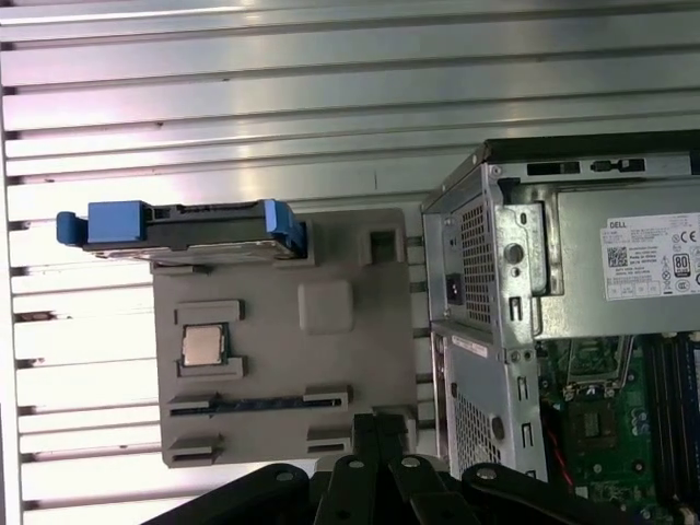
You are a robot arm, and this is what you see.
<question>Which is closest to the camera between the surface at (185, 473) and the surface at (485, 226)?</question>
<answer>The surface at (485, 226)</answer>
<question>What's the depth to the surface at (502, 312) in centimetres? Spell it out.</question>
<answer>Twenty-one centimetres</answer>
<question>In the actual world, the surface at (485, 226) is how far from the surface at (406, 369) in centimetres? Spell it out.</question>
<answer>Nineteen centimetres</answer>
